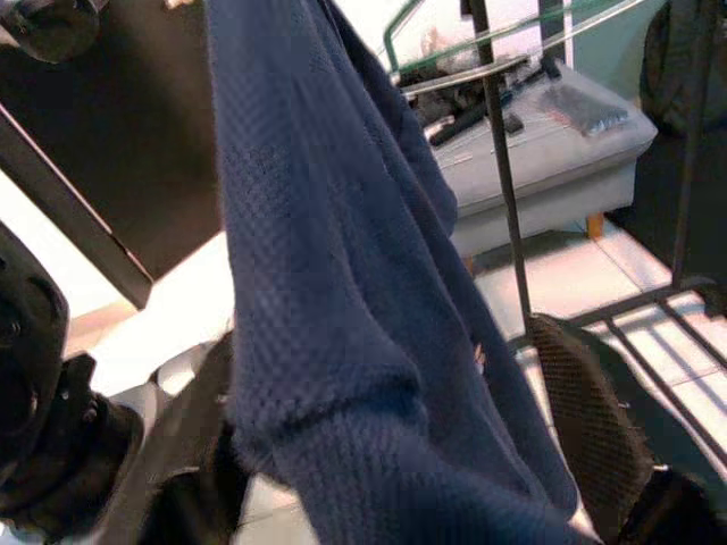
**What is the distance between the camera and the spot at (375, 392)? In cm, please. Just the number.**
6.2

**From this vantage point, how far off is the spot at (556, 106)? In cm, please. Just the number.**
96.6

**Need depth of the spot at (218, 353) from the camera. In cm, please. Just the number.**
8.1

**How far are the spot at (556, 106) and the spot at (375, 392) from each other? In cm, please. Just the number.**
105.3

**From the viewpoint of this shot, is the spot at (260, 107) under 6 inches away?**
Yes

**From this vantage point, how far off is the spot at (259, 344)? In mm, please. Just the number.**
63

